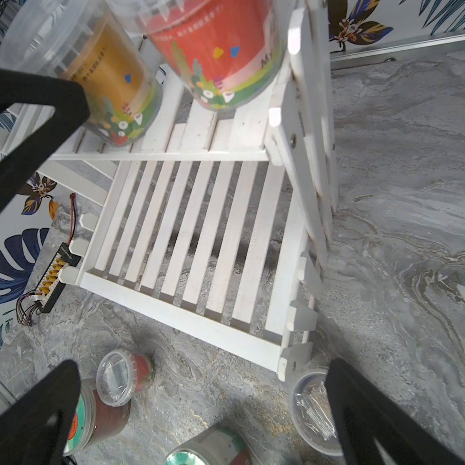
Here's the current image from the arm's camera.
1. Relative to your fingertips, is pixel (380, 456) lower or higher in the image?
Lower.
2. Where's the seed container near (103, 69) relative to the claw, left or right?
Left.
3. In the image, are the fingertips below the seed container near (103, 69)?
Yes.
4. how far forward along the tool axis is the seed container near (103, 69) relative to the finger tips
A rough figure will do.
About 10cm.
